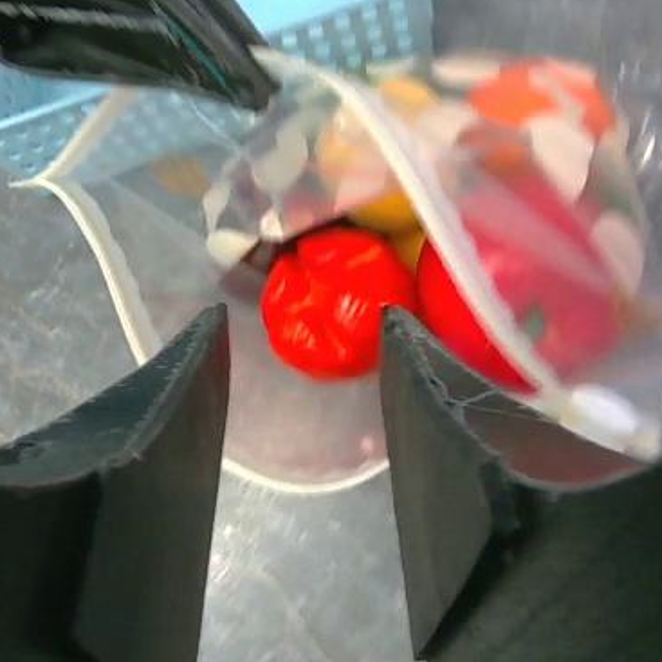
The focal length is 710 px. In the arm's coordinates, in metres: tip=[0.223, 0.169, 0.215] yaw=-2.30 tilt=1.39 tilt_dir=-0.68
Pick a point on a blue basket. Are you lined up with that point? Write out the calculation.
Blue basket: at (349, 35)
Where the gripper would land if it went straight down: (420, 477)
Gap right in the picture ≈ -0.016 m
Gap up in the picture ≈ 0.237 m
Picture right, in the arm's axes = (cos(yaw), sin(yaw)) = (cos(-2.30), sin(-2.30)) = (-0.666, -0.746)
Picture up, in the arm's axes = (-sin(yaw), cos(yaw)) = (0.746, -0.666)
Move = gap right × picture right + gap up × picture up = -0.016 × (-0.666, -0.746) + 0.237 × (0.746, -0.666) = (0.187, -0.146) m
Target = tip + move = (0.223, 0.169) + (0.187, -0.146) = (0.410, 0.023) m
Distance to move = √(0.187² + (-0.146)²) = 0.237 m
Lined up (within 0.02 m)? 0.237 ≥ 0.02, so no
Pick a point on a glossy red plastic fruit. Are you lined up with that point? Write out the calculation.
Glossy red plastic fruit: at (327, 300)
Where the gripper would land if it went straight down: (420, 477)
Gap right in the picture ≈ -0.019 m
Gap up in the picture ≈ 0.050 m
Picture right, in the arm's axes = (cos(yaw), sin(yaw)) = (cos(-2.30), sin(-2.30)) = (-0.666, -0.746)
Picture up, in the arm's axes = (-sin(yaw), cos(yaw)) = (0.746, -0.666)
Move = gap right × picture right + gap up × picture up = -0.019 × (-0.666, -0.746) + 0.050 × (0.746, -0.666) = (0.050, -0.019) m
Target = tip + move = (0.223, 0.169) + (0.050, -0.019) = (0.273, 0.150) m
Distance to move = √(0.050² + (-0.019)²) = 0.053 m
Lined up (within 0.02 m)? 0.053 ≥ 0.02, so no
